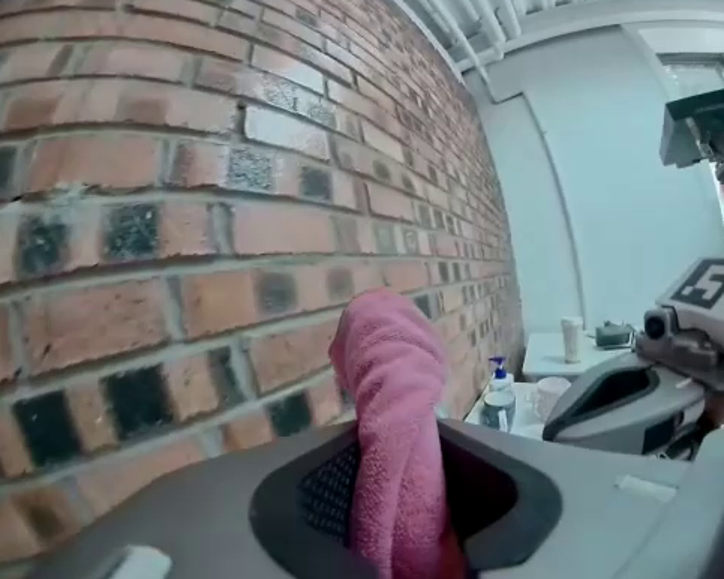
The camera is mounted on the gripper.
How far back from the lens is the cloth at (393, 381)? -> 89mm
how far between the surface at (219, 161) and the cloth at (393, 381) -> 232mm
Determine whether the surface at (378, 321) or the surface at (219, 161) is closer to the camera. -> The surface at (378, 321)
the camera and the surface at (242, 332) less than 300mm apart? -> Yes
